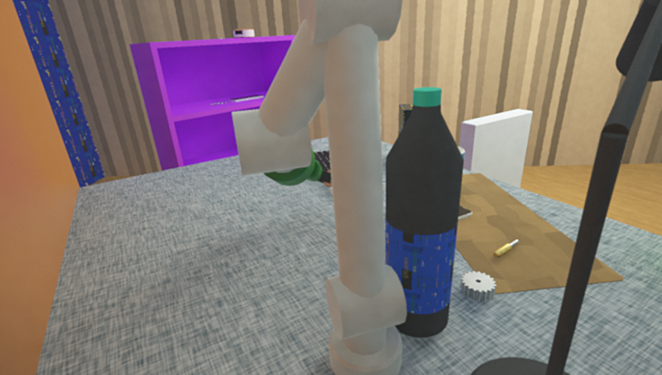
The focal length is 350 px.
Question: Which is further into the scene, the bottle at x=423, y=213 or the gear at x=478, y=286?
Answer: gear

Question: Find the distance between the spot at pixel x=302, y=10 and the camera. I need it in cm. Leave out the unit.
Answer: 31.5

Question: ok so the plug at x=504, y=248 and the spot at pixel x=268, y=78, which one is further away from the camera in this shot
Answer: spot at pixel x=268, y=78

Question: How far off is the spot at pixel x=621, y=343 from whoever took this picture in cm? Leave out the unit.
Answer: 43.9

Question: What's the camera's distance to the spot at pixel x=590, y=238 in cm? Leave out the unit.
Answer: 22.0

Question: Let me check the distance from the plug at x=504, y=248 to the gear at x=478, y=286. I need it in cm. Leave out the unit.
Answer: 13.4

